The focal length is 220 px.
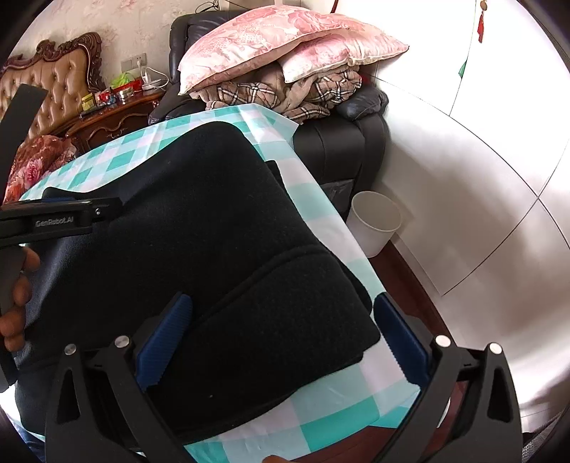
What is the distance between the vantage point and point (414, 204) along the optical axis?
0.80 meters

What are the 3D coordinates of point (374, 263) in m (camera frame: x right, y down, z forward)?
(0.424, 0.133, 0.961)

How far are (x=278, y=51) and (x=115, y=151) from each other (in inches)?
21.14

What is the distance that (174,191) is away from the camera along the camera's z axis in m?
0.15

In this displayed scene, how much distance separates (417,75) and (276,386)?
3.077 feet

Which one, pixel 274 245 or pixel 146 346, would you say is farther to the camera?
pixel 274 245

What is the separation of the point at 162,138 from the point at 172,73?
0.86 metres

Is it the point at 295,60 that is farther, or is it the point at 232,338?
the point at 295,60

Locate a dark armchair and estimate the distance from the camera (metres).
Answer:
[342, 149], 0.727 metres

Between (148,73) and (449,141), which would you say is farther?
(148,73)

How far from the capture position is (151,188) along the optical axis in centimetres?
15.6

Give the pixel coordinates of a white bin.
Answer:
[374,228]

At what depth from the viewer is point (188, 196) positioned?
14.4 centimetres

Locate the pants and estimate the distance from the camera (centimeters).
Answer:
(214, 221), 12.9 centimeters

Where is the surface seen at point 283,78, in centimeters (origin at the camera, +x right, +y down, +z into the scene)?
(-0.4, -52.5, 60.5)

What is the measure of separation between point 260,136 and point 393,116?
720 millimetres

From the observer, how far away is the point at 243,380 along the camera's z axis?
8.0 cm

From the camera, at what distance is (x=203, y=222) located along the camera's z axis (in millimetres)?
131

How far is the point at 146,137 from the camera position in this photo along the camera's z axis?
367 millimetres

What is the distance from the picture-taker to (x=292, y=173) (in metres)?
0.27
